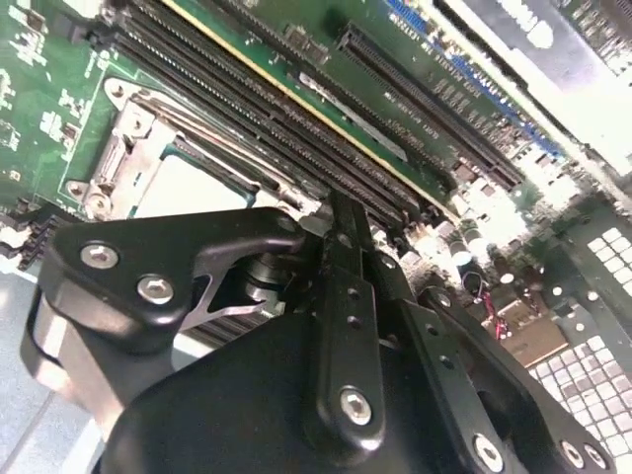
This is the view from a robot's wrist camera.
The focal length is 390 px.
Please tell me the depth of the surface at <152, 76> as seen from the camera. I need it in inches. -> 5.9 inches
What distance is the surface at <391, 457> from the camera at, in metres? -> 0.064 metres
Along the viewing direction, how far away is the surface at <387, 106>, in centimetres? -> 15.1 centimetres
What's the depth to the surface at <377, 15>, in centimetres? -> 13.3 centimetres
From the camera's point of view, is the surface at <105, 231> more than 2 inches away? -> yep
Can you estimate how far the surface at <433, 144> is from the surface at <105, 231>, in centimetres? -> 12.8 centimetres
